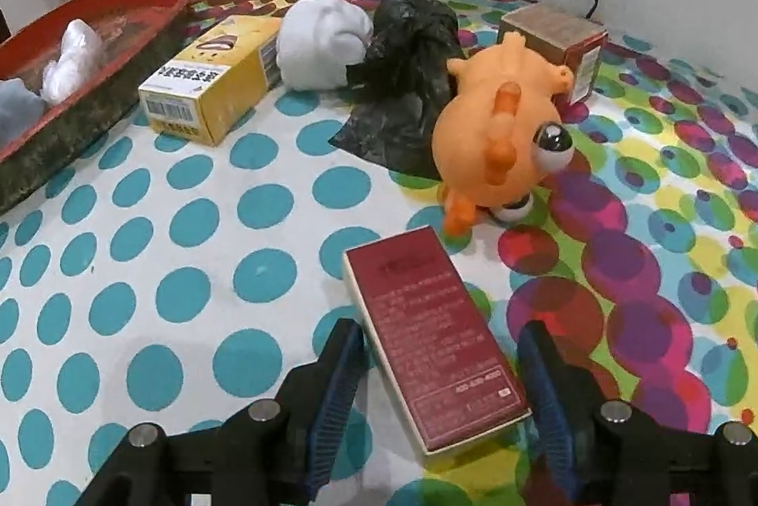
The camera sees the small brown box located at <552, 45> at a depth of 177mm.
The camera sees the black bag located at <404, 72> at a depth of 183mm.
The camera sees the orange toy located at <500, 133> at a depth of 124mm.
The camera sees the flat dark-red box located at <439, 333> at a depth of 103mm.
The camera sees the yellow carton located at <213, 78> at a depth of 175mm.
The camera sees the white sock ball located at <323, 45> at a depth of 183mm.
